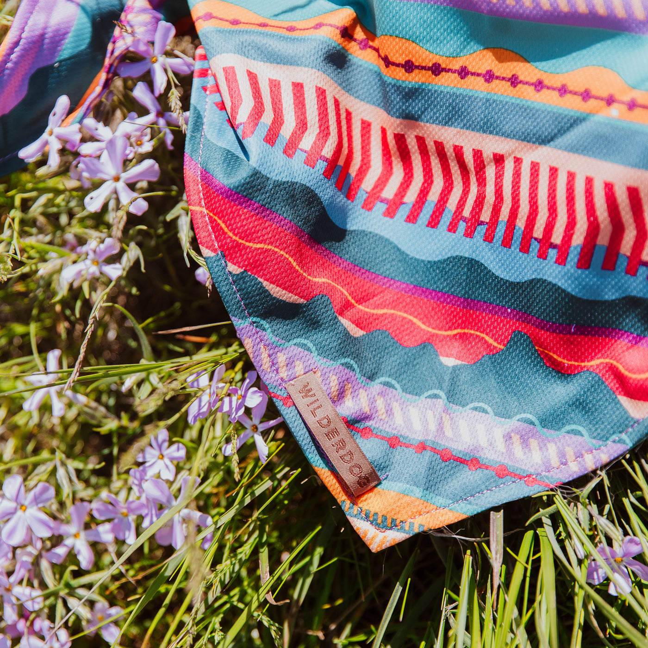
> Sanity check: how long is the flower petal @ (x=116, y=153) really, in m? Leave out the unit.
0.015
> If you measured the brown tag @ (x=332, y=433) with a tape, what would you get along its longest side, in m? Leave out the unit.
0.046
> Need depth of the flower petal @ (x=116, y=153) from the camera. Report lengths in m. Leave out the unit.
0.232
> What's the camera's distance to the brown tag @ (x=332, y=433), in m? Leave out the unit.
0.218
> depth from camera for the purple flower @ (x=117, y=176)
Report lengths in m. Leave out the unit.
0.236
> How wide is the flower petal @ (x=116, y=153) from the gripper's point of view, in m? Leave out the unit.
0.007
